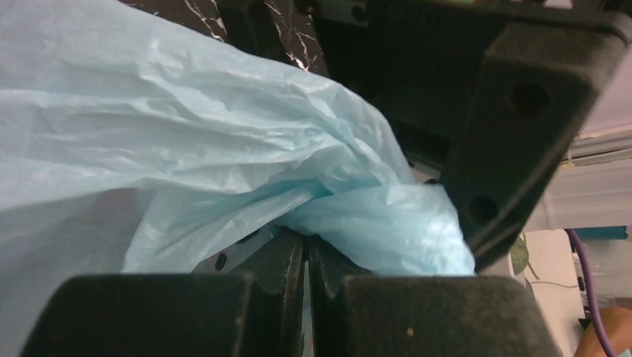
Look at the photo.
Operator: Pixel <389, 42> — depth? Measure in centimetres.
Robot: approx. 10.1 cm
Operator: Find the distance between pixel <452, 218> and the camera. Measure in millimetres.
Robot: approx. 93 mm
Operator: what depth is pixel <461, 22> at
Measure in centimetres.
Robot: approx. 8.0 cm
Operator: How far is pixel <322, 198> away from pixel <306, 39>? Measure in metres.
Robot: approx. 0.364 m
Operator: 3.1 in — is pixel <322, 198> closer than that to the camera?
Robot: nope
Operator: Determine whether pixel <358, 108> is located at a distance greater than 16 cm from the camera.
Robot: nope
